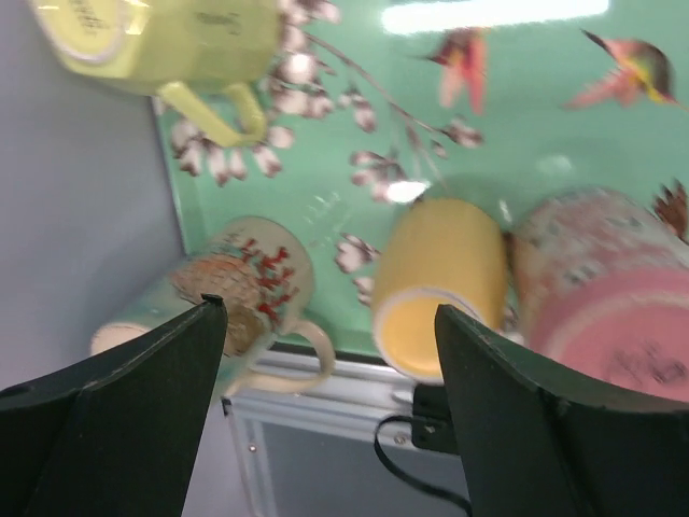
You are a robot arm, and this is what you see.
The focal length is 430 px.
Query: In Hebrew reading order, which of the cream mug located at (256,266) or the pink mug located at (601,269) would be read first?
Result: The pink mug.
Query: If the pink mug located at (601,269) were nudged slightly to the left in the image, would the gap between it and the cream mug located at (256,266) in the photo shrink?
Result: Yes.
Query: If the camera moved only as far as the pink mug located at (601,269) is away, would it still fall short of the cream mug located at (256,266)?
Result: Yes.
